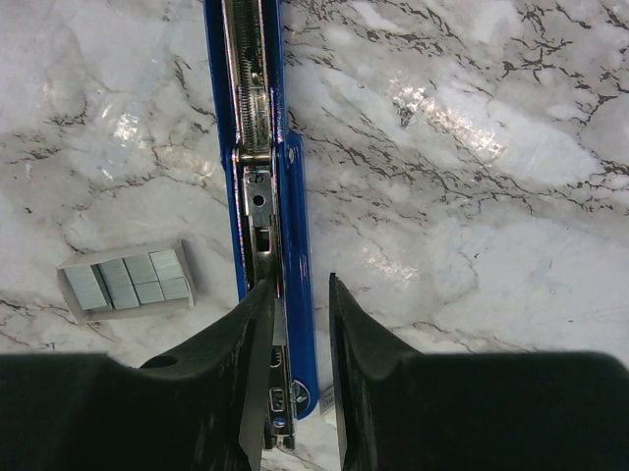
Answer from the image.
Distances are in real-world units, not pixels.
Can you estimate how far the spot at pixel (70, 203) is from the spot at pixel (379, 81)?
14.5 cm
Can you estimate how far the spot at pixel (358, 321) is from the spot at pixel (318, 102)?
9.4 cm
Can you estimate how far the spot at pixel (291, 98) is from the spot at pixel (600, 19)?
12.0 cm
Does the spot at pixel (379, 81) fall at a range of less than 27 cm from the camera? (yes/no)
Yes
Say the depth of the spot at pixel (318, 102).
15.5 cm
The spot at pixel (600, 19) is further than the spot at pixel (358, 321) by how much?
4.3 cm
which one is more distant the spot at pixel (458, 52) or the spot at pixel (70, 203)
The spot at pixel (70, 203)
